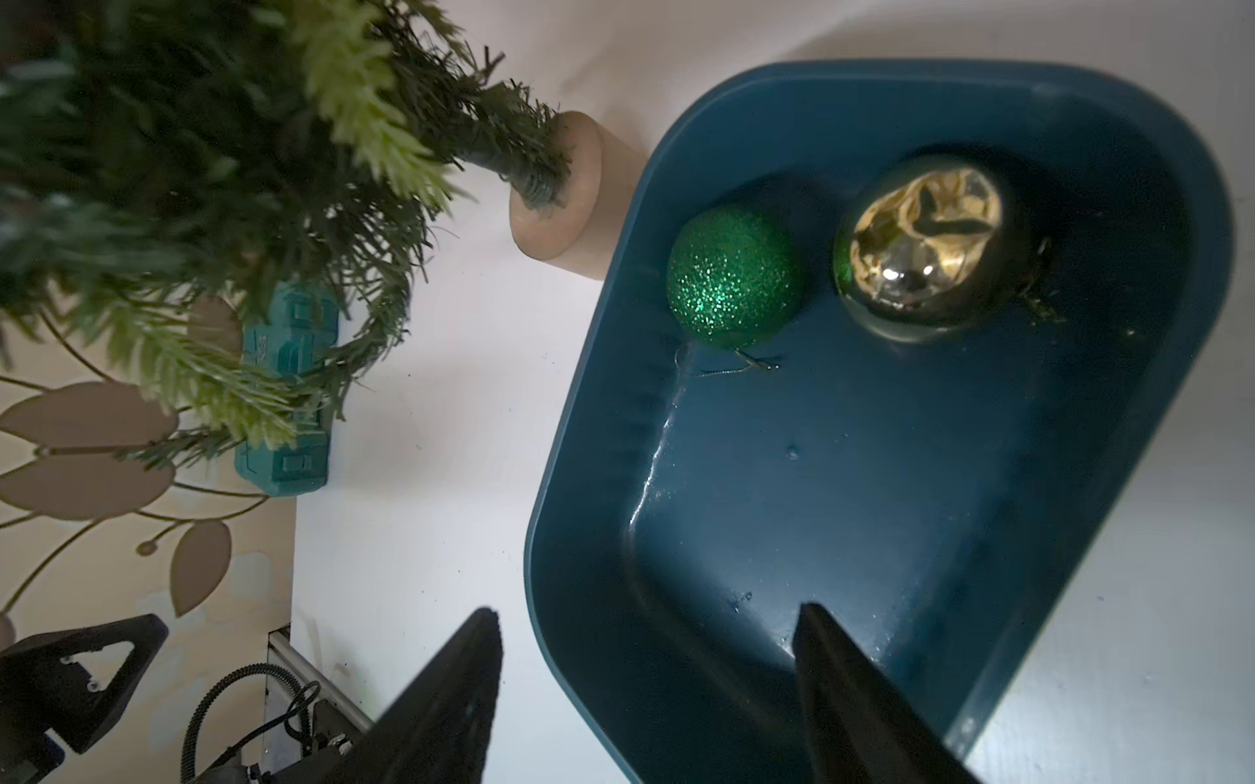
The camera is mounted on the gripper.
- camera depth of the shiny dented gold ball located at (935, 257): 0.130 metres
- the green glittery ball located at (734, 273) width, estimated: 0.052 metres
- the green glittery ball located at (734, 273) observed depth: 0.170 metres
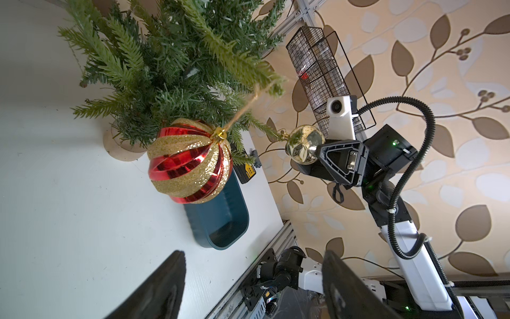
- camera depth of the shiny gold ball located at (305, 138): 0.269 metres
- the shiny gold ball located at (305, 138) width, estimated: 0.046 metres
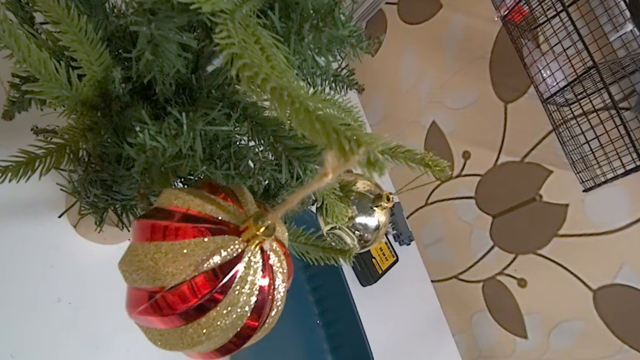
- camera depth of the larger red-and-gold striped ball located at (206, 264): 0.164 metres
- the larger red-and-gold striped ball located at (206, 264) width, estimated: 0.067 metres
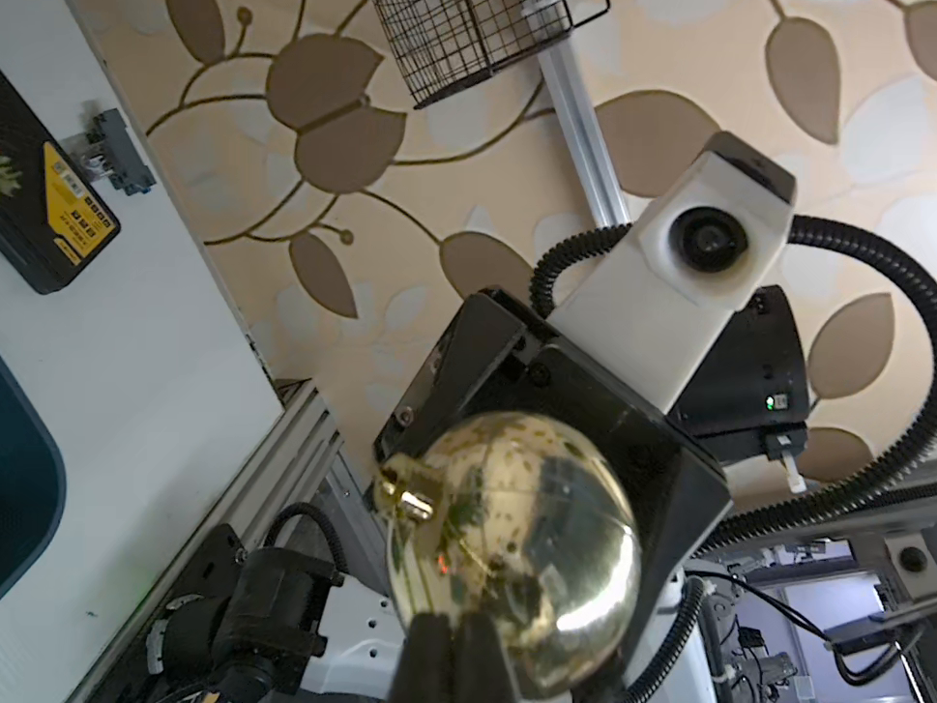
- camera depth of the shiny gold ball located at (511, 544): 0.130 metres
